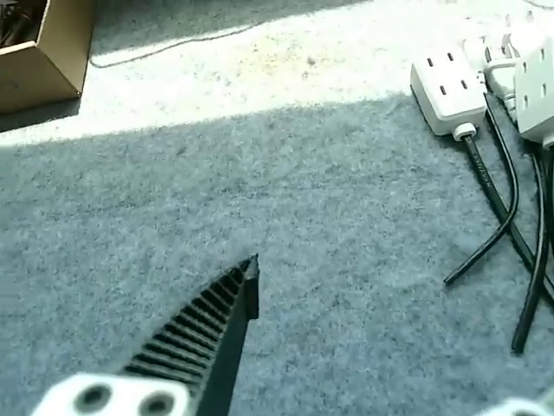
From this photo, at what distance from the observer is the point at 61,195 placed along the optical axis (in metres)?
0.265

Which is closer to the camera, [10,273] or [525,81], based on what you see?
[525,81]

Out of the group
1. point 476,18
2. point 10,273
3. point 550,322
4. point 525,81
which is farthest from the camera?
point 476,18

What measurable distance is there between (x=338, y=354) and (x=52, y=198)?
0.693 ft

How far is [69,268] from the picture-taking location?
237 millimetres

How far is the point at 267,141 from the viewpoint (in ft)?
0.830

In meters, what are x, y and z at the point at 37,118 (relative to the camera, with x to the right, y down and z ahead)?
(-0.186, -0.070, 0.305)

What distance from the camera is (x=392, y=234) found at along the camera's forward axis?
209mm

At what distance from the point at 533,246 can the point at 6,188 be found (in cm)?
33.0

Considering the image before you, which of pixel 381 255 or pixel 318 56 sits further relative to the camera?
pixel 318 56

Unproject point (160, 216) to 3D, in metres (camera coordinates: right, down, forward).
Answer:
(-0.072, 0.005, 0.242)

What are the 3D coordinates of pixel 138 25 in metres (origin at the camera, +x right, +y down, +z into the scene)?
(-0.119, -0.157, 0.337)

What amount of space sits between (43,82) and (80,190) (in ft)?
0.308

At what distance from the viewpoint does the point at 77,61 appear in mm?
312

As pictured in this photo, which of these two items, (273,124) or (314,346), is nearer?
(314,346)

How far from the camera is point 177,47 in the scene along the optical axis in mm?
314

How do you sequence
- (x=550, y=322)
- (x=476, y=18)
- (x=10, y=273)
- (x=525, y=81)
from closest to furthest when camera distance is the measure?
(x=550, y=322)
(x=525, y=81)
(x=10, y=273)
(x=476, y=18)

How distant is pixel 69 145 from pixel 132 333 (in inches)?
6.03

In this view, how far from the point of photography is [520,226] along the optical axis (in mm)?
199

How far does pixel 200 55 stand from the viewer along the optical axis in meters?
0.305

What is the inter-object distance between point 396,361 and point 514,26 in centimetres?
23.3

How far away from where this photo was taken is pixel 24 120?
30.6cm

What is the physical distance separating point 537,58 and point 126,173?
0.253m
